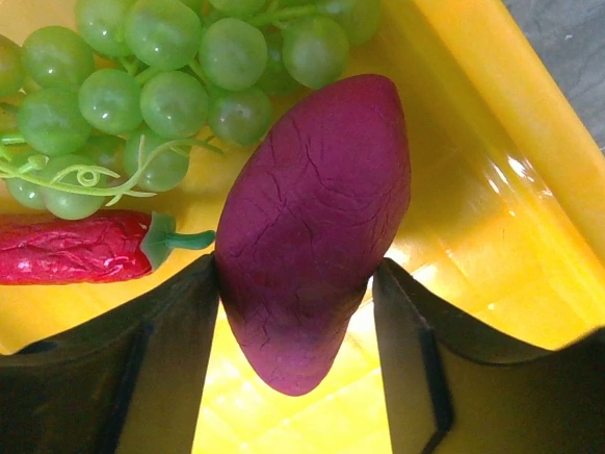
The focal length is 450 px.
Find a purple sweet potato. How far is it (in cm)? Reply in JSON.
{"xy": [313, 211], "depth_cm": 11.5}
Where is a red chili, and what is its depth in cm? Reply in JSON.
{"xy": [1, 245], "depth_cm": 15.3}
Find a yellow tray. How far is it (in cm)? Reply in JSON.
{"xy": [532, 159], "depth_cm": 8.9}
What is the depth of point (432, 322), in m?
0.09
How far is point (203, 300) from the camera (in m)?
0.12
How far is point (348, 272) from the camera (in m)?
0.12
